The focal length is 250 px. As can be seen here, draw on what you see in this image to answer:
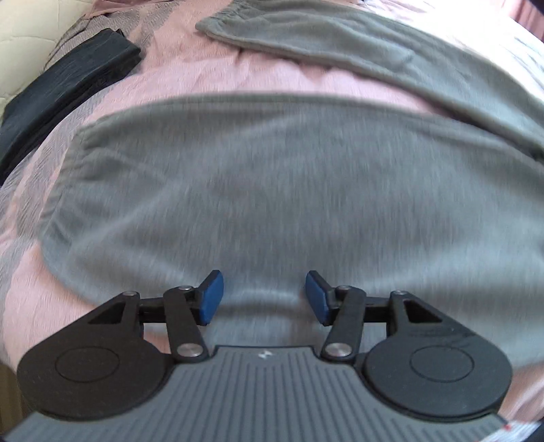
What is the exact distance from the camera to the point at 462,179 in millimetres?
168

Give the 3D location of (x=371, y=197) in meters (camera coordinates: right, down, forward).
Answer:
(0.074, -0.013, 0.168)

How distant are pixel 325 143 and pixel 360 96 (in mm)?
115

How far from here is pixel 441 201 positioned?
6.38 inches

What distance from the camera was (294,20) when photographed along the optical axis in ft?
1.083

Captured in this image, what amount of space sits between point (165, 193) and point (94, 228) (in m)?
0.073

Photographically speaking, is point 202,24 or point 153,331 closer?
point 153,331

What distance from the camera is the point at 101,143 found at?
204 millimetres

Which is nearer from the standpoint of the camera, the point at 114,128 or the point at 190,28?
the point at 114,128

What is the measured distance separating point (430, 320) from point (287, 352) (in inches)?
2.16

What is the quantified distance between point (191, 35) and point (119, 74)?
137mm

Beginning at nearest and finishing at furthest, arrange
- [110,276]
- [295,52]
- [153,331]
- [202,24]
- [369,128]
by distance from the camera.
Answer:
[153,331] < [110,276] < [369,128] < [295,52] < [202,24]

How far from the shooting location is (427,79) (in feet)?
0.906

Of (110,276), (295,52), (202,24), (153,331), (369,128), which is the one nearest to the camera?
(153,331)

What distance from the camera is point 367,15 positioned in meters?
0.330

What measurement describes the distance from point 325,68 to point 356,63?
4.1 cm

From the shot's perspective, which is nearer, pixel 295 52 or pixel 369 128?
pixel 369 128

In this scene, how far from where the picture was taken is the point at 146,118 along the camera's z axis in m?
0.206

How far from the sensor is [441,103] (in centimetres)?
23.4

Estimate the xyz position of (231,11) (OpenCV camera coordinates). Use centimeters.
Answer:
(-6.4, -37.2, 35.0)

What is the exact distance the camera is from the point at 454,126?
189 mm

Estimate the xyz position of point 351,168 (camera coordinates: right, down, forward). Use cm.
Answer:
(6.2, -3.4, 17.7)

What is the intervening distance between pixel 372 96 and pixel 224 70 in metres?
0.186
